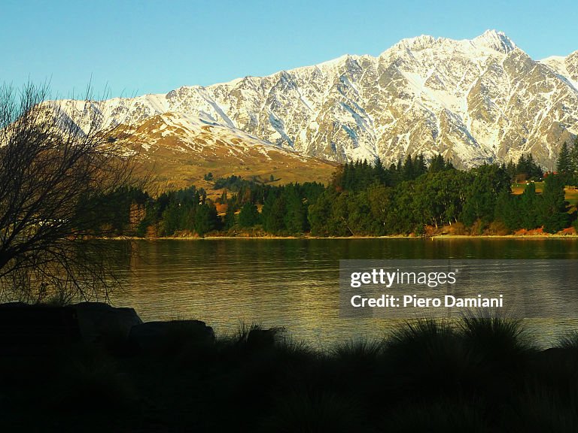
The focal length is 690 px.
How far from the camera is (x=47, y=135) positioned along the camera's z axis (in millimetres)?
20458

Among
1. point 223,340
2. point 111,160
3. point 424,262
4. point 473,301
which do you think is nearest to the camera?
point 223,340

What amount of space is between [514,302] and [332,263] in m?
38.7

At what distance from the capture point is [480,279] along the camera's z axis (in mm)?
52392

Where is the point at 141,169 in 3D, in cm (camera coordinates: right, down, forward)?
(-538, -172, 2517)

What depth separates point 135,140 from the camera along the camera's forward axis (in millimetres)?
23219

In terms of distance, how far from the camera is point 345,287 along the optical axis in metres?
46.7

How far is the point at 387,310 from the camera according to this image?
107 feet

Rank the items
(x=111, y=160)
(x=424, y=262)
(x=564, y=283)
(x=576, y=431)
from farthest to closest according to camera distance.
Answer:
(x=424, y=262) → (x=564, y=283) → (x=111, y=160) → (x=576, y=431)

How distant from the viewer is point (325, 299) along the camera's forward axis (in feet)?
124

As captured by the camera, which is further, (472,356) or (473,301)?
(473,301)

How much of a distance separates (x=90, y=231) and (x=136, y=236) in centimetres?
321

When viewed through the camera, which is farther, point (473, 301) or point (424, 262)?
point (424, 262)

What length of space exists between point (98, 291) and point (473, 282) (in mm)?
27099

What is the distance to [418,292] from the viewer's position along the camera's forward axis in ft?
142

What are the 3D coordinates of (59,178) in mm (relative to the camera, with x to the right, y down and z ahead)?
(-6659, -1104, 19930)

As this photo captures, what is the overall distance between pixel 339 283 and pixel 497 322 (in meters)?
36.5

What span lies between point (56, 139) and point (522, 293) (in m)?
29.8

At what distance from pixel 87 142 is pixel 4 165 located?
2.68 m

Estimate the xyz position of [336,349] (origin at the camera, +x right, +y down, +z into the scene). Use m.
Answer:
(1.06, 2.97, 15.45)

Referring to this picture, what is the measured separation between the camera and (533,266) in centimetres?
6548

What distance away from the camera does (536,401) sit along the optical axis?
9232 mm

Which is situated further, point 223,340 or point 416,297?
point 416,297
